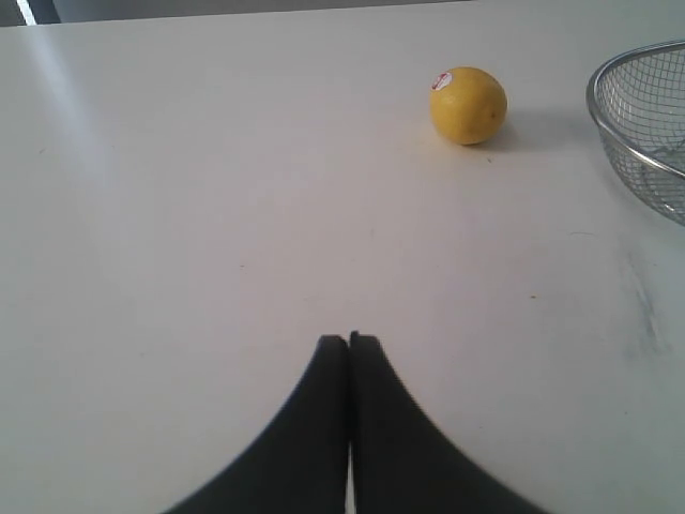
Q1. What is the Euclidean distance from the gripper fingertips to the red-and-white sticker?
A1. Approx. 32.4 cm

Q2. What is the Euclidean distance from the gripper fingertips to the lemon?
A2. Approx. 30.4 cm

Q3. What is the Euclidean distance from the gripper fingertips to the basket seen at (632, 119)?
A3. Approx. 37.2 cm

